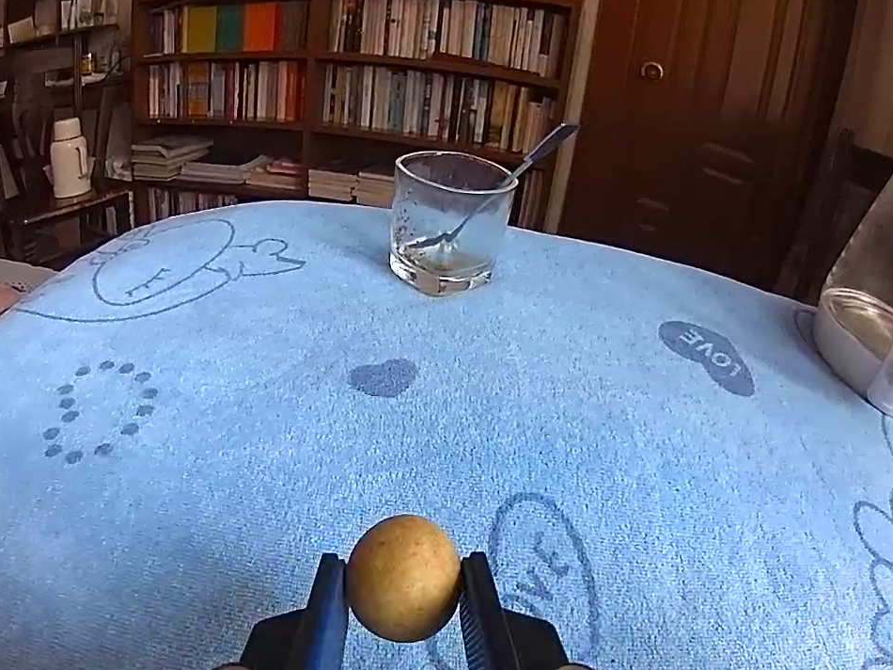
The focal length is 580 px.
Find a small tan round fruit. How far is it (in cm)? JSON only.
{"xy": [402, 590], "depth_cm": 11.0}
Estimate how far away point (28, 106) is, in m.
1.462
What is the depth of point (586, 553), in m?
0.203
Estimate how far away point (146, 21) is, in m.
1.689
